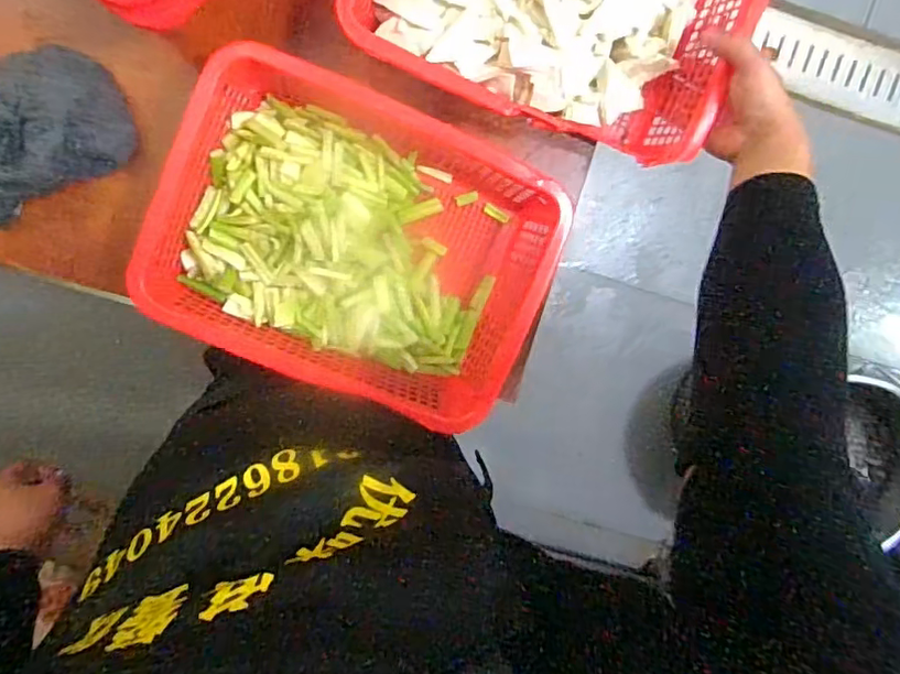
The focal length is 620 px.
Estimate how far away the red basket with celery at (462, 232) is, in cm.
60.3
